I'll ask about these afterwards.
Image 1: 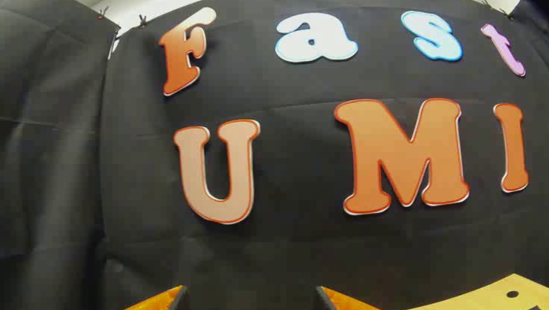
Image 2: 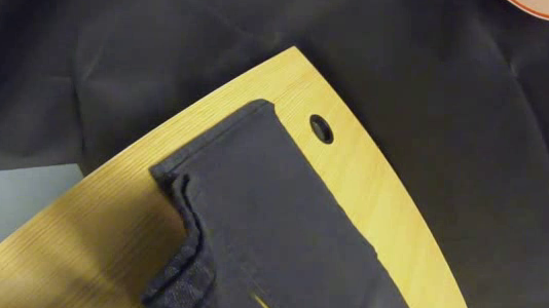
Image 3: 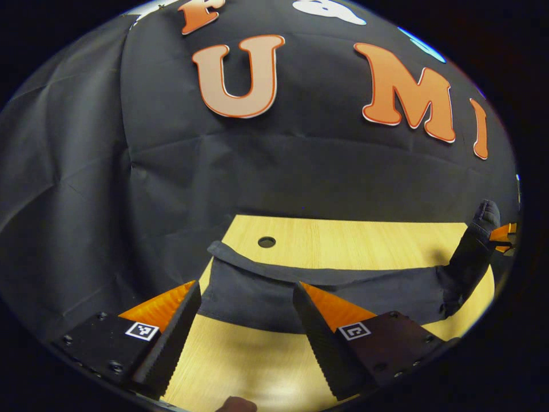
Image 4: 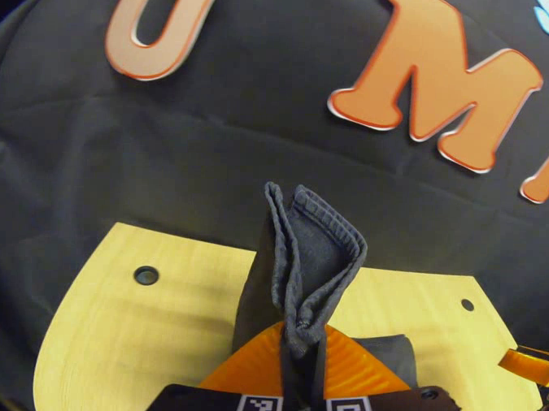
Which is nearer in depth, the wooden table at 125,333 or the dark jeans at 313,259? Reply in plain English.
The closer one is the dark jeans.
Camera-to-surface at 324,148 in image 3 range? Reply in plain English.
It's 45.6 cm away.
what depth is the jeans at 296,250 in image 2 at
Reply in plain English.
Its depth is about 32.8 cm.
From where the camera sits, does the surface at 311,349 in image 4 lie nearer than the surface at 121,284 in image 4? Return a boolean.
True
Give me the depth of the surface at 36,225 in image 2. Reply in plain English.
Roughly 16.1 cm.
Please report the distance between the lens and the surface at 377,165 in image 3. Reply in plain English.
Maybe 45.9 cm.
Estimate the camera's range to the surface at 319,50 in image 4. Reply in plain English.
Depth: 29.4 cm.
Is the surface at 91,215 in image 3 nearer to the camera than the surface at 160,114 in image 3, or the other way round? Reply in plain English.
Looks like the surface at 91,215 in image 3.
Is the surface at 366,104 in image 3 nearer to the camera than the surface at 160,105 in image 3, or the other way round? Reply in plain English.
The surface at 366,104 in image 3 is nearer the lens.
